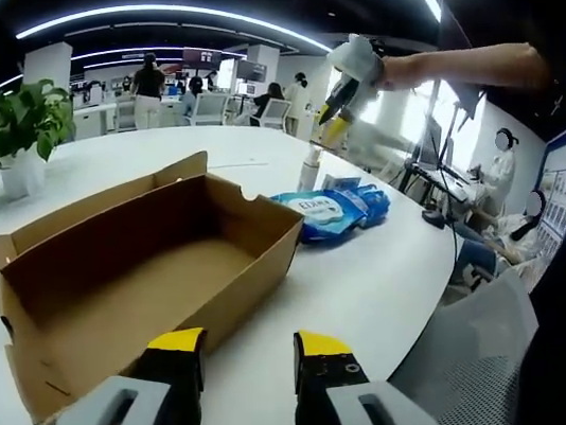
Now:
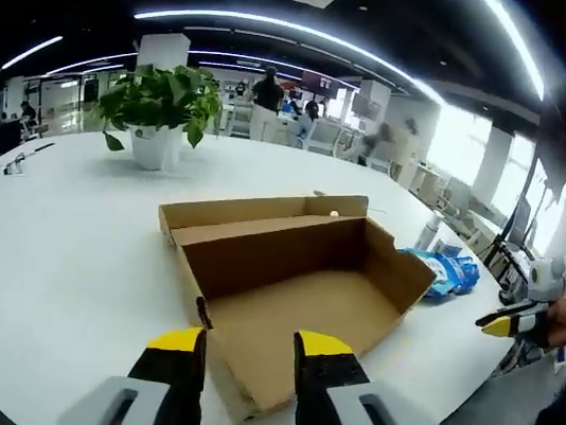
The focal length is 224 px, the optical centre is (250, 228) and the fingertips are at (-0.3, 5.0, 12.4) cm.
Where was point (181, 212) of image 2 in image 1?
[29, 234]
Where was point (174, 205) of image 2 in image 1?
[21, 229]
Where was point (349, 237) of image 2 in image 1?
[191, 202]
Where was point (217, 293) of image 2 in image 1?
[62, 304]
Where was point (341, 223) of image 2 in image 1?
[174, 186]
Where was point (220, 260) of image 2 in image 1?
[47, 270]
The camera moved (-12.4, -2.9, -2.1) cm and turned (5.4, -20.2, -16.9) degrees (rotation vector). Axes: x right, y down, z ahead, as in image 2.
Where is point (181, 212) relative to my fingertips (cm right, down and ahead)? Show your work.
Match in image 1: (29, 234)
Lens distortion: too large to triangulate
Depth ~ 34.8 cm
Right of the camera ~ -11.1 cm
Down from the camera ~ -2.6 cm
From the fingertips = (right, down, depth) - fingertips = (-11.1, -2.6, 34.8) - (-0.3, 5.0, 12.4) = (-10.8, -7.6, 22.4) cm
If I closed now, would that point be between the fingertips? no
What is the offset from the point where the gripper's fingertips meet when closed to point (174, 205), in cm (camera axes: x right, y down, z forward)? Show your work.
Match in image 1: (21, 229)
Lens distortion: too large to triangulate
Depth ~ 33.8 cm
Right of the camera ~ -12.1 cm
Down from the camera ~ -3.8 cm
From the fingertips = (right, down, depth) - fingertips = (-12.1, -3.8, 33.8) - (-0.3, 5.0, 12.4) = (-11.8, -8.8, 21.4) cm
If I closed now, would that point be between the fingertips? no
